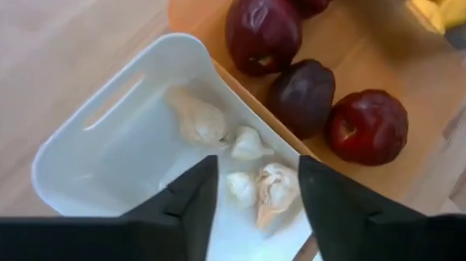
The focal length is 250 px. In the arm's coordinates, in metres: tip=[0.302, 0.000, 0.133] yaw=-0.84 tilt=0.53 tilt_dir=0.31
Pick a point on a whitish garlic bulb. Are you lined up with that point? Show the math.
Whitish garlic bulb: at (203, 121)
Going straight down, the gripper lands at: (216, 162)
Offset right in the image ≈ -0.016 m
Offset up in the image ≈ 0.035 m
Image right, in the arm's axes = (cos(yaw), sin(yaw)) = (cos(-0.84), sin(-0.84)) = (0.667, -0.745)
Image up, in the arm's axes = (-sin(yaw), cos(yaw)) = (0.745, 0.667)
Move = offset right × image right + offset up × image up = -0.016 × (0.667, -0.745) + 0.035 × (0.745, 0.667) = (0.015, 0.035) m
Goal = tip + move = (0.302, 0.000) + (0.015, 0.035) = (0.317, 0.035) m
Length of the move = √(0.015² + 0.035²) = 0.038 m
Lined up (within 0.02 m)? 0.038 ≥ 0.02, so no
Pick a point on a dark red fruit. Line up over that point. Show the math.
Dark red fruit: at (365, 134)
Going straight down, the gripper lands at: (216, 162)
Offset right in the image ≈ 0.123 m
Offset up in the image ≈ 0.024 m
Image right, in the arm's axes = (cos(yaw), sin(yaw)) = (cos(-0.84), sin(-0.84)) = (0.667, -0.745)
Image up, in the arm's axes = (-sin(yaw), cos(yaw)) = (0.745, 0.667)
Move = offset right × image right + offset up × image up = 0.123 × (0.667, -0.745) + 0.024 × (0.745, 0.667) = (0.100, -0.076) m
Goal = tip + move = (0.302, 0.000) + (0.100, -0.076) = (0.402, -0.076) m
Length of the move = √(0.100² + (-0.076)²) = 0.126 m
Lined up before moving (within 0.02 m)? 0.126 ≥ 0.02, so no
